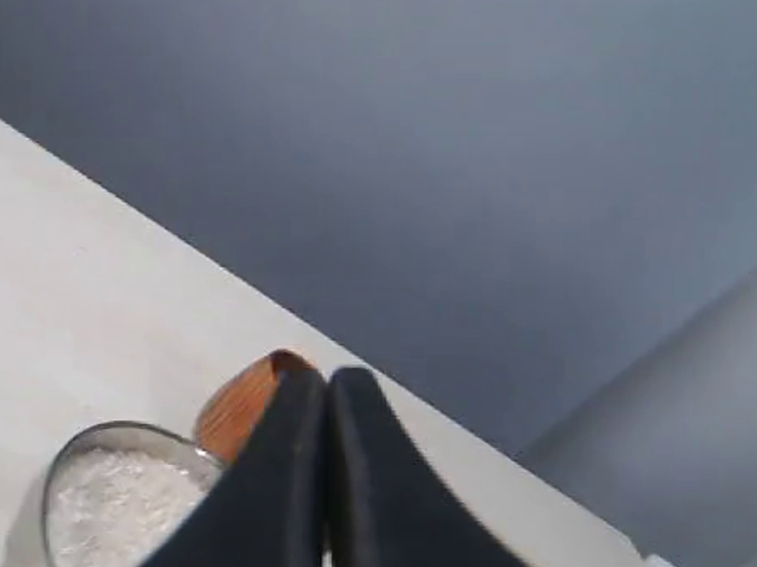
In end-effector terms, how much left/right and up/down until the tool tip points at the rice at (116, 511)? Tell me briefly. 0.088 meters left and 0.180 meters down, roughly.
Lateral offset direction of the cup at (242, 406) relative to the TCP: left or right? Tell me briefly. I'm going with left.
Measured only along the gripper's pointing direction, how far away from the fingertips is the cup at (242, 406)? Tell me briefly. 0.320 meters more.
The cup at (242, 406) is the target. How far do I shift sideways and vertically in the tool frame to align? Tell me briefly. Shift 0.045 meters left and 0.209 meters down.
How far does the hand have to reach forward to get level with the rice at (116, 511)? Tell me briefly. It's 0.196 meters.
